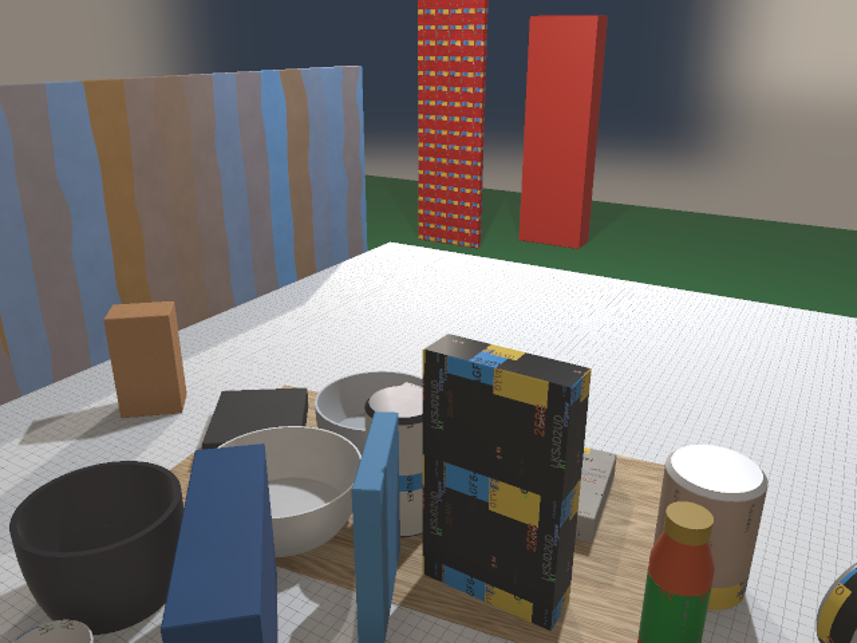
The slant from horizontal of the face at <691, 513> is 0°.
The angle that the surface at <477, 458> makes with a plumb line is 0°.
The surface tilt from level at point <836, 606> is 67°.
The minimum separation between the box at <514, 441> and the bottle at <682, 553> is 58 mm.
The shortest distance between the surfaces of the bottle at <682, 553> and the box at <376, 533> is 184 mm.
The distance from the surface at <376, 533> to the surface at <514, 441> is 114 mm.
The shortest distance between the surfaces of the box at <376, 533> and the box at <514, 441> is 22 mm.
